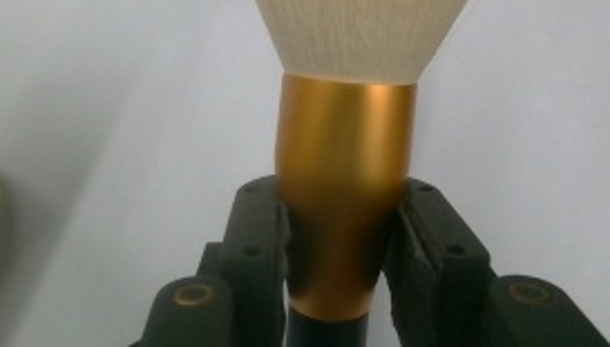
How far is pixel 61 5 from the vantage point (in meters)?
0.194

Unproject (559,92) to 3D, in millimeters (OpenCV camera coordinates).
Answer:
(110, -35, 214)

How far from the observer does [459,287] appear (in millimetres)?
71

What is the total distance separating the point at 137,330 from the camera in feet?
0.513

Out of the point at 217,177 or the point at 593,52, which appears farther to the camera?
the point at 593,52

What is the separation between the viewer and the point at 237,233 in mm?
79

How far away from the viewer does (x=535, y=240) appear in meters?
0.188

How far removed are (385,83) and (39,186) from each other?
0.140 meters

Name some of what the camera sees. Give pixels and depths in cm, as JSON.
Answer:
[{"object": "held makeup brush", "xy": [345, 209], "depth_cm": 8.2}]

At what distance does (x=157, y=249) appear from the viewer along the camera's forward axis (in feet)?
0.545

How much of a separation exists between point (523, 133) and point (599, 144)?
0.034 m

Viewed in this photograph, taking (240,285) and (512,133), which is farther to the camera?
(512,133)

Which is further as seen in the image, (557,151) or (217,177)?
(557,151)

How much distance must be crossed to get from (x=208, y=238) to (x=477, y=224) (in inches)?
3.97

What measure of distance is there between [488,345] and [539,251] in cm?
13.4

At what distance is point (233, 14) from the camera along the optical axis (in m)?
0.203

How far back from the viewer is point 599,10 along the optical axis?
0.766 feet

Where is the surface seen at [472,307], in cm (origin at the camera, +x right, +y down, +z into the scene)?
(2.5, 2.0, 7.2)
